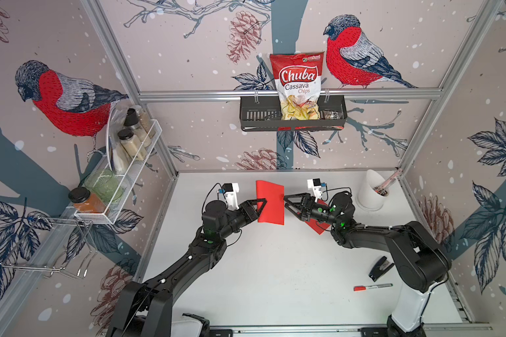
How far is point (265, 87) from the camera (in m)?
0.971
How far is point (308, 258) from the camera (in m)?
0.928
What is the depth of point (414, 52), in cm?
85.6
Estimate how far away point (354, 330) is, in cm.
78.1
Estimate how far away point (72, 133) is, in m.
0.692
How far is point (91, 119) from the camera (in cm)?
75.2
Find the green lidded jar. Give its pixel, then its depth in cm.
(104, 185), 71.9 cm
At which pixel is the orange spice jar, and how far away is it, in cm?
(84, 201), 60.4 cm
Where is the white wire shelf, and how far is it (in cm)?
(109, 192), 67.1 cm
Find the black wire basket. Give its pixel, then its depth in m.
(257, 113), 0.956 m
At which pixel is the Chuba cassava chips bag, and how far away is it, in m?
(297, 74), 0.809 m
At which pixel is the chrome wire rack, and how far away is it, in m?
(63, 247), 0.654 m
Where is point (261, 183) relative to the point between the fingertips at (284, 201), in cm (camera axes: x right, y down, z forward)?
-8.0, -6.2, -0.3
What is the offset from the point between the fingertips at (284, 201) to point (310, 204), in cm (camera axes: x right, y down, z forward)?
8.2, 0.7, -6.3
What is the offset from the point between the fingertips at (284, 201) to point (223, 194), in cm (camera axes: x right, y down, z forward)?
-19.2, -2.4, -9.1
